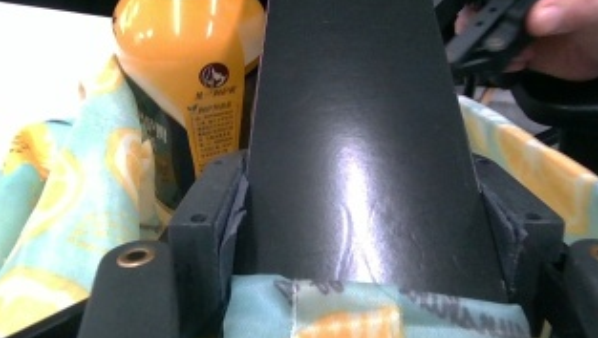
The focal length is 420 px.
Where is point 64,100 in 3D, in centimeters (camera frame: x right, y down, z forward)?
(-17.8, -5.2, 31.2)

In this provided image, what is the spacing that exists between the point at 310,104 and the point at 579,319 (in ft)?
0.22

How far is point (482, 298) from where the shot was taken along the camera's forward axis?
0.07 meters

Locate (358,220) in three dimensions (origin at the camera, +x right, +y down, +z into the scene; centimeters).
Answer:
(1.2, 1.1, 8.6)

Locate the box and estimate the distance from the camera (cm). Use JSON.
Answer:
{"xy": [352, 105], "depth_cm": 9.9}

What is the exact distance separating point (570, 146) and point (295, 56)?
0.33 meters

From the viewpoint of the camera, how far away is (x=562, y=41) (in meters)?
0.24

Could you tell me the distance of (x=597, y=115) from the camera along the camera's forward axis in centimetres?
27.8

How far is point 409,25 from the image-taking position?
11.7 cm

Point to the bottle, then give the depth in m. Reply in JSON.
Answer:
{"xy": [184, 48], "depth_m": 0.142}

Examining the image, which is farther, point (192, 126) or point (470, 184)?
point (192, 126)

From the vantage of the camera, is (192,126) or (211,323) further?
(192,126)

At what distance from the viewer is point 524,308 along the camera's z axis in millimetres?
75

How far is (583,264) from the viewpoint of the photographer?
6.2 cm

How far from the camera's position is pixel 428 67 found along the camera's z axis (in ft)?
0.34

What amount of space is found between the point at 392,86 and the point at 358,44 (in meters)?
0.02

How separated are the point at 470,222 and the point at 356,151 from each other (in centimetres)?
2.8

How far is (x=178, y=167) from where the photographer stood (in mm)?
184

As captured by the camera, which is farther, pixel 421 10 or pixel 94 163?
pixel 94 163
